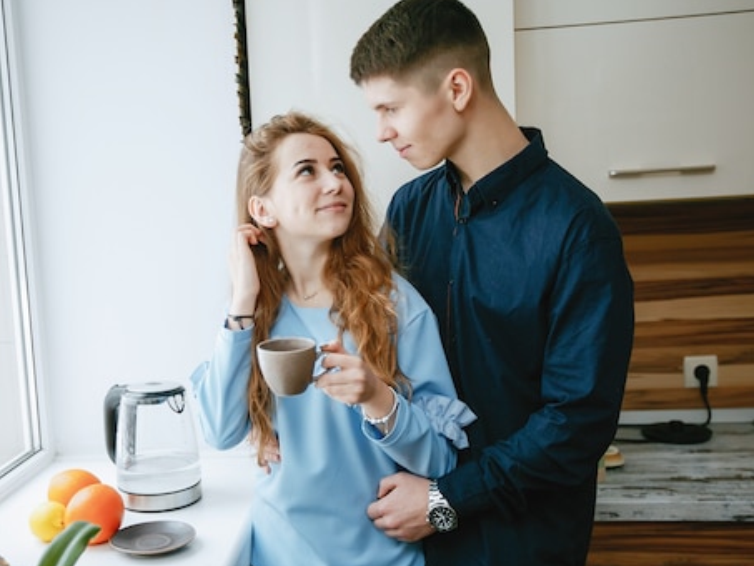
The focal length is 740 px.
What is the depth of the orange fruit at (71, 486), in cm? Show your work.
Endpoints: (47, 499), (90, 471)
Actual size ~ 10.2 cm
Size in pixels = sqrt((90 - 47)**2 + (499 - 471)**2) = 51 px
Distance = focal length * actual size / size in pixels = 740 * 10.2 / 51 = 148.0 cm
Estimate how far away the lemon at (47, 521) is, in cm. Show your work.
Endpoints: (47, 500), (47, 543)
Actual size ~ 8.1 cm
Size in pixels = 543 - 500 = 43 px
Distance = focal length * actual size / size in pixels = 740 * 8.1 / 43 = 139.4 cm
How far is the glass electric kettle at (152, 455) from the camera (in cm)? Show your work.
Endpoints: (152, 381), (152, 512)
Actual size ~ 28.6 cm
Size in pixels = 512 - 381 = 131 px
Distance = focal length * actual size / size in pixels = 740 * 28.6 / 131 = 161.6 cm
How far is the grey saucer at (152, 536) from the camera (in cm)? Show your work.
Endpoints: (110, 543), (195, 534)
Actual size ~ 15.8 cm
Size in pixels = sqrt((195 - 110)**2 + (543 - 534)**2) = 85 px
Distance = focal length * actual size / size in pixels = 740 * 15.8 / 85 = 137.6 cm
